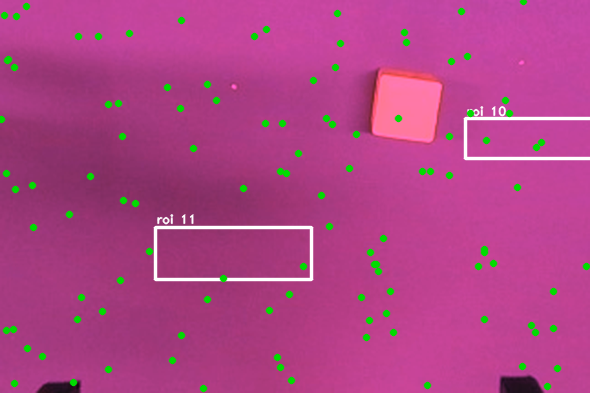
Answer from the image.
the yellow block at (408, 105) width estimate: 5.6 cm
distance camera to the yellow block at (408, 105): 57.0 cm
